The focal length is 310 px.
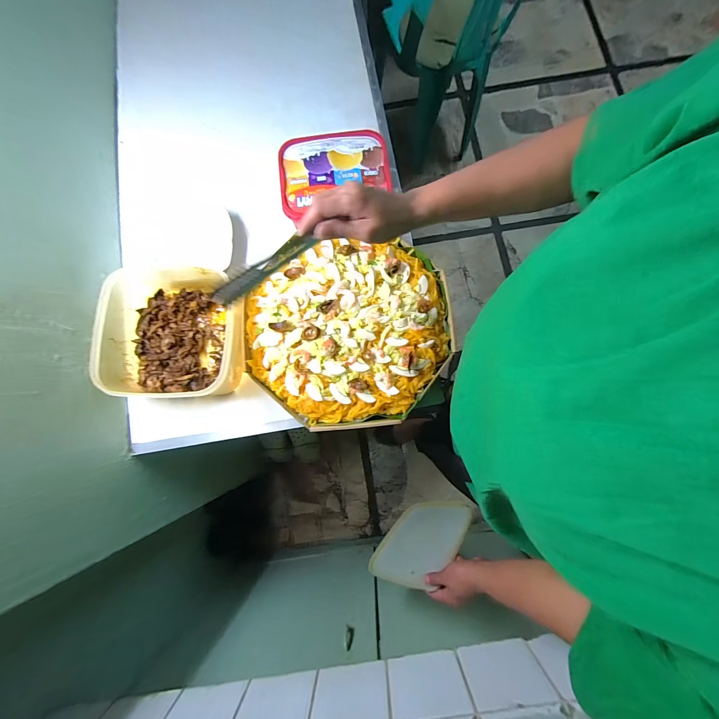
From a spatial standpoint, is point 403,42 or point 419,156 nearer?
point 403,42

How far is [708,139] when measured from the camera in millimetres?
157

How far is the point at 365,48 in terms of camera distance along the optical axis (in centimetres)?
69.7

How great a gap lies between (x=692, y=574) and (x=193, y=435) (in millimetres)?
608

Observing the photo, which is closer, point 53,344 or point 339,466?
point 53,344

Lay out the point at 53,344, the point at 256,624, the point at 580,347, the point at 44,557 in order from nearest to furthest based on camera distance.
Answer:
the point at 580,347 → the point at 44,557 → the point at 53,344 → the point at 256,624

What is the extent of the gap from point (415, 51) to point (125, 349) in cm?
123.4

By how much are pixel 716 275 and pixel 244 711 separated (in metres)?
0.692

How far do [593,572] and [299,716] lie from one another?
480 millimetres

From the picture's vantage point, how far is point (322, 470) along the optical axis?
4.060ft

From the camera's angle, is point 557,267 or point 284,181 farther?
point 284,181

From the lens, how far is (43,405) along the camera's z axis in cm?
41.9

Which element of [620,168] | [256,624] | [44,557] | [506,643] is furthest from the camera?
[256,624]

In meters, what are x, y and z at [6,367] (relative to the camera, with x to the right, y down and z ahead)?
(-0.445, 0.009, 0.392)

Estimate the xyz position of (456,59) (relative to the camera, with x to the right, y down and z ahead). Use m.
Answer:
(0.313, -0.969, 1.004)

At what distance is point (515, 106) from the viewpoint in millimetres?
1431

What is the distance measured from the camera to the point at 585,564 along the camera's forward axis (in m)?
0.178

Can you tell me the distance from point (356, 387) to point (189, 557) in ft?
2.865

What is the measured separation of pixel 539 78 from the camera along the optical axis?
4.806ft

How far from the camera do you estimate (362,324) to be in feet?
1.733

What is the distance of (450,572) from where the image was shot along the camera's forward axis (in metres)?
0.505

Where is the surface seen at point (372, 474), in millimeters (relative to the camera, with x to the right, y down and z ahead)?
(52, 456, 1235)

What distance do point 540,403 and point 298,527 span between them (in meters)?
1.206
